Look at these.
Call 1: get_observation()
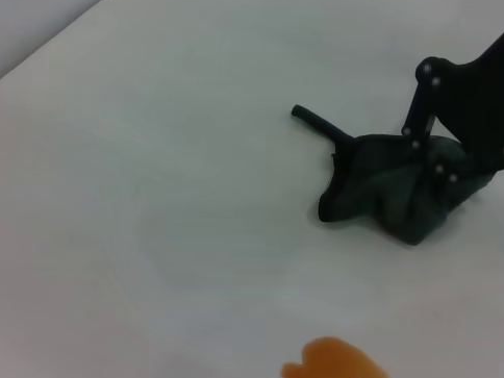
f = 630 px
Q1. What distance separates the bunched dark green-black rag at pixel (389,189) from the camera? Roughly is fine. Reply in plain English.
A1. I'd estimate 41 cm.

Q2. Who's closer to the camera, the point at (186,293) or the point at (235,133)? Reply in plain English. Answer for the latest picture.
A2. Going with the point at (186,293).

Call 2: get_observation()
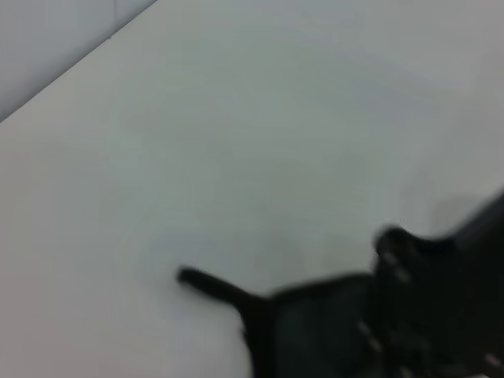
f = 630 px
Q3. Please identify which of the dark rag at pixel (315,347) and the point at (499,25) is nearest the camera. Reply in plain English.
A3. Closer: the dark rag at pixel (315,347)

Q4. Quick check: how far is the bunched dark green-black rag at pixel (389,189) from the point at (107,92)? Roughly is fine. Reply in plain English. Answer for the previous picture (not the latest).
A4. Around 22 cm, point to point.

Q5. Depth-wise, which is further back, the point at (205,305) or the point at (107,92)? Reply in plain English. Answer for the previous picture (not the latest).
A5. The point at (107,92), by depth.

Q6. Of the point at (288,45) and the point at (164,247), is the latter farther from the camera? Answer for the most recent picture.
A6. no

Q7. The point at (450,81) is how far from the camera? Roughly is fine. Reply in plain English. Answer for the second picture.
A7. About 61 cm.

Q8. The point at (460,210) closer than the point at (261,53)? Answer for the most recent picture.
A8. yes

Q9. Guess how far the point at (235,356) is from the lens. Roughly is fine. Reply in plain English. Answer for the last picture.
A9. Its depth is about 37 cm.

